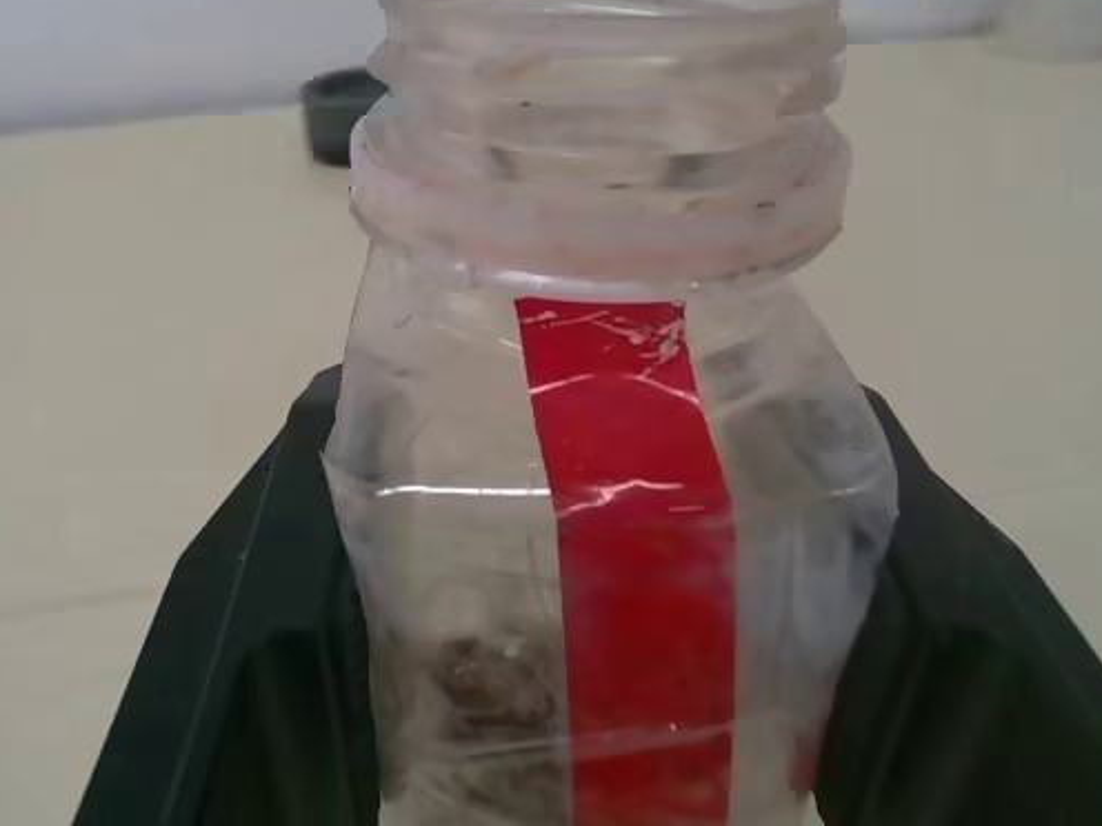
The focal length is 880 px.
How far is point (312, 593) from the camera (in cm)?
6.2
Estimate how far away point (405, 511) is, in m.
0.061
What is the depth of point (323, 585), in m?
0.062
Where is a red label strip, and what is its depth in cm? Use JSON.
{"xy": [625, 538], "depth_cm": 5.9}
